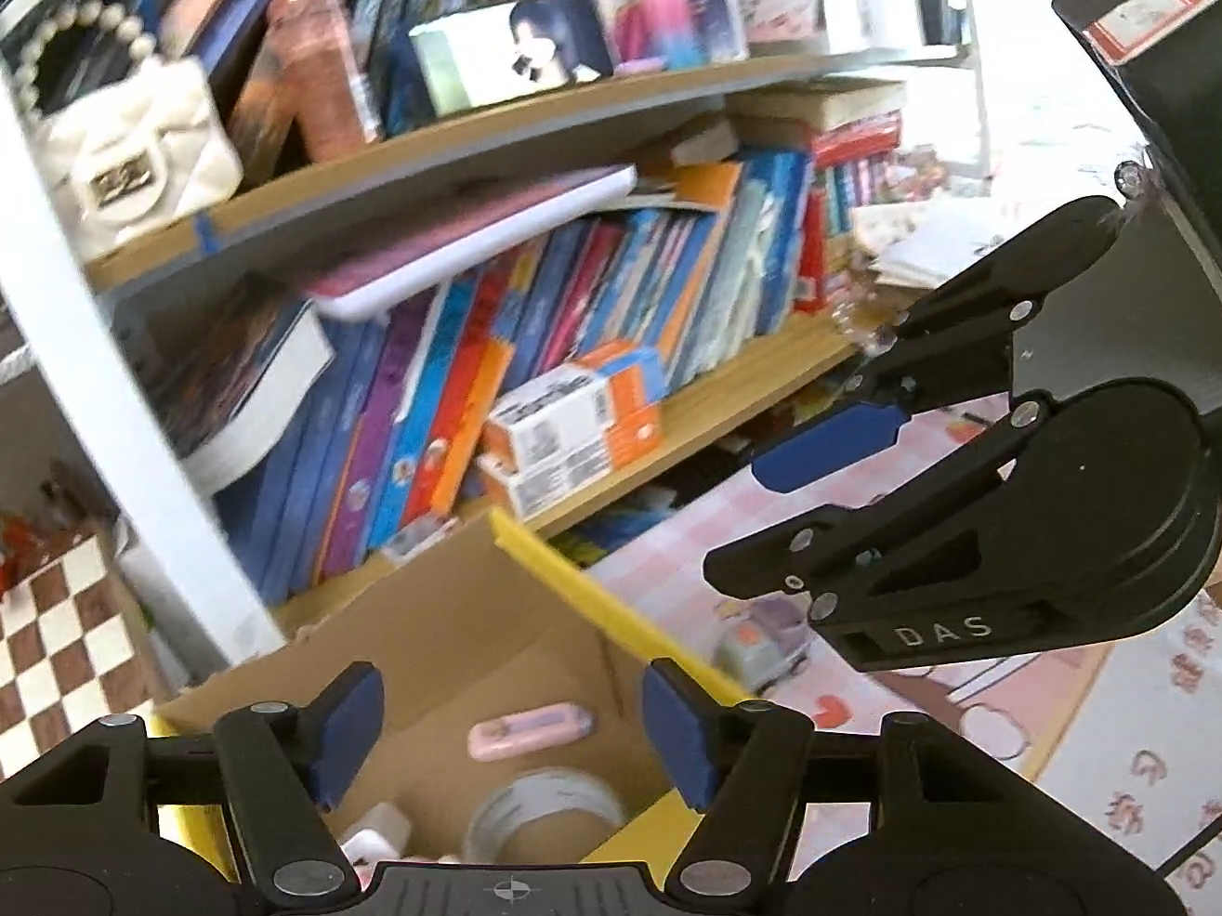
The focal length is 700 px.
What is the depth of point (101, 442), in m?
0.311
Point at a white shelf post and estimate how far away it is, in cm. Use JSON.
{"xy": [40, 287], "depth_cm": 26.4}
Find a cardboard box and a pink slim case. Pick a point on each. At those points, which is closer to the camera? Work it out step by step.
Cardboard box: pixel (484, 627), depth ≈ 44.1 cm
Pink slim case: pixel (510, 736), depth ≈ 39.7 cm
Compare the depths: 39.7 < 44.1
Closer: pink slim case
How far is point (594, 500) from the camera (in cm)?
53.0
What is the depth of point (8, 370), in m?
0.326
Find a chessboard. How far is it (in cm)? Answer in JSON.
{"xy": [56, 656], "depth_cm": 36.4}
